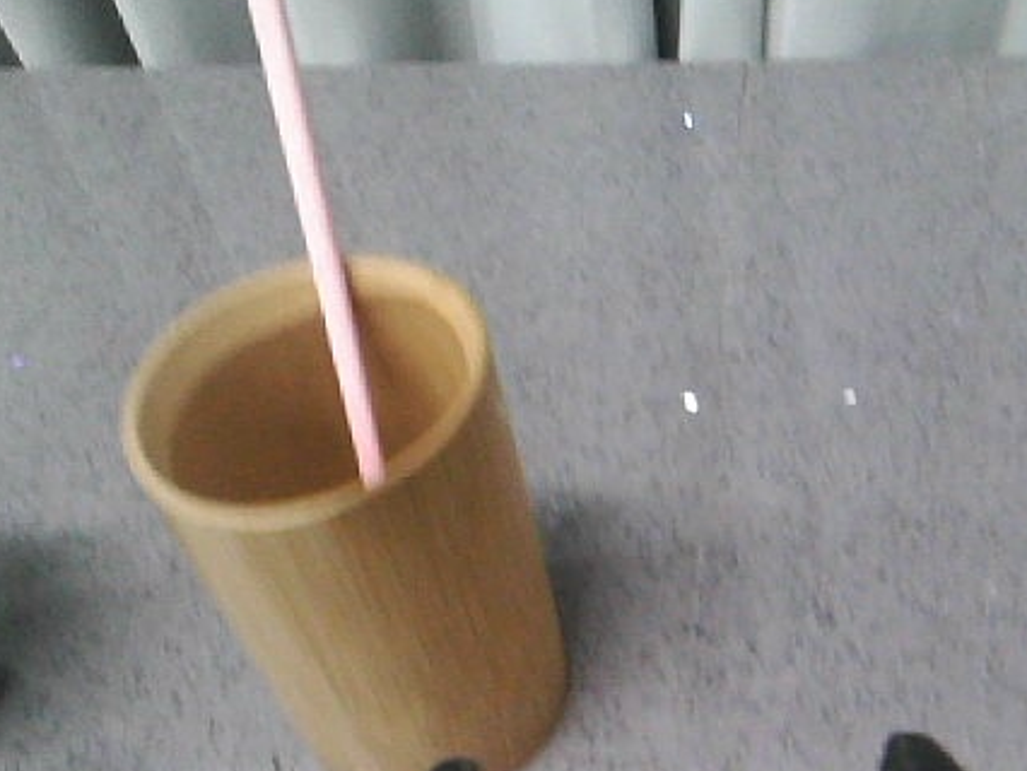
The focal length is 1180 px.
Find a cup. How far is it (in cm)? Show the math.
Position in the image: (394, 610)
Opposite edges: (198, 571), (525, 487)
Span in the image = √((525 - 198)² + (571 - 487)²) = 338 px
Real span ≈ 7.4 cm
Distance = focal length × real span / span in the image = 1180 × 7.4 / 338 = 25.8 cm
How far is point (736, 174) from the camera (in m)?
0.525
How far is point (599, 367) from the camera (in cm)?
45.0
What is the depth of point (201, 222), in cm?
52.4
